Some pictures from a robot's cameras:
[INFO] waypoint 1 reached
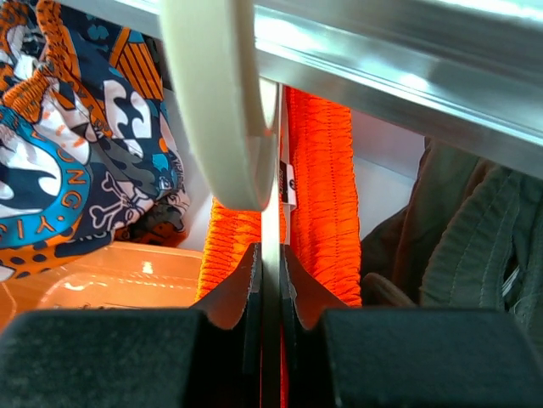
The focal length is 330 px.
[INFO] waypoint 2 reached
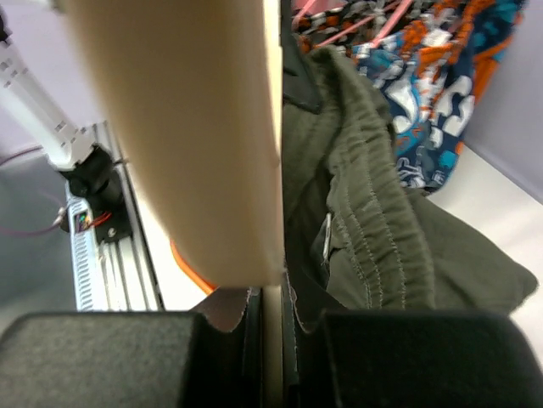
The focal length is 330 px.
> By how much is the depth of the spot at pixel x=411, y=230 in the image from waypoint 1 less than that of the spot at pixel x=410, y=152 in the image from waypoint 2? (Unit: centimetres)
16.7 cm
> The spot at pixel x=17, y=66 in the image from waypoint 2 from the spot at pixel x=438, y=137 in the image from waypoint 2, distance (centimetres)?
about 61.8 cm
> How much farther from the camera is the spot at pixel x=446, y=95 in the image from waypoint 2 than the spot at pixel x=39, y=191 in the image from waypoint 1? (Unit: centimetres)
15.8 cm
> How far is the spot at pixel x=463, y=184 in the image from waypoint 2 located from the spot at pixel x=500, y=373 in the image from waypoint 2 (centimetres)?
about 73.5 cm
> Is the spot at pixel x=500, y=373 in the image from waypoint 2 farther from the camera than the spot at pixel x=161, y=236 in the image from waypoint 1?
nope
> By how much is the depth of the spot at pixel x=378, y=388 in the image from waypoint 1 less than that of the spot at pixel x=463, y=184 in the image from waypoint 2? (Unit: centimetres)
63.7 cm
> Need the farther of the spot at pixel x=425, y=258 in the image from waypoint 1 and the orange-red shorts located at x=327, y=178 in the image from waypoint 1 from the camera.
the spot at pixel x=425, y=258 in the image from waypoint 1
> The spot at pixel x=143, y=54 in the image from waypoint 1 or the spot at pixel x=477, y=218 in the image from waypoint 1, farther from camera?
the spot at pixel x=143, y=54 in the image from waypoint 1
